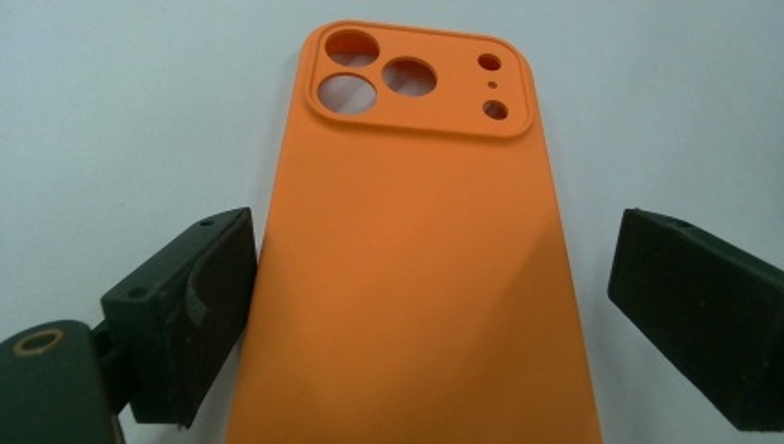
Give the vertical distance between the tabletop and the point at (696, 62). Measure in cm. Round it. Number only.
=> 0
